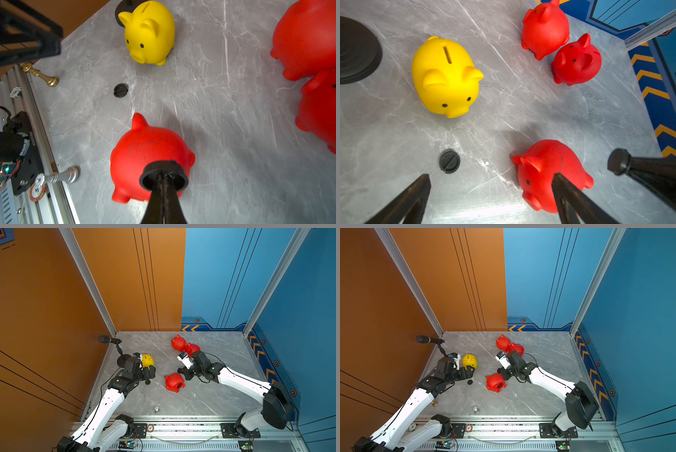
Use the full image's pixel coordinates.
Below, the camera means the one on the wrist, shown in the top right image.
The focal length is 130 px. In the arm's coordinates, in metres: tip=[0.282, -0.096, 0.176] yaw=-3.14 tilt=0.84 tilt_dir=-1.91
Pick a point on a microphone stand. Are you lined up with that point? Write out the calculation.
Microphone stand: pixel (344, 49)
Where the gripper would land, going straight down: (461, 163)
Error right in the picture ~ -0.201 m
Error up in the picture ~ 0.165 m
Picture right, in the arm's axes = (cos(yaw), sin(yaw)) = (cos(-3.14), sin(-3.14)) = (-1.000, -0.002)
Picture up, in the arm's axes = (-sin(yaw), cos(yaw)) = (0.002, -1.000)
Move = error right * picture right + error up * picture up = -0.201 * (-1.000, -0.002) + 0.165 * (0.002, -1.000) = (0.201, -0.165) m
Target = tip + move = (0.282, -0.096) + (0.201, -0.165) = (0.483, -0.261) m
Length of the move = sqrt(0.201**2 + (-0.165)**2) = 0.260 m
Lined up (within 0.02 m)? 0.260 >= 0.02, so no
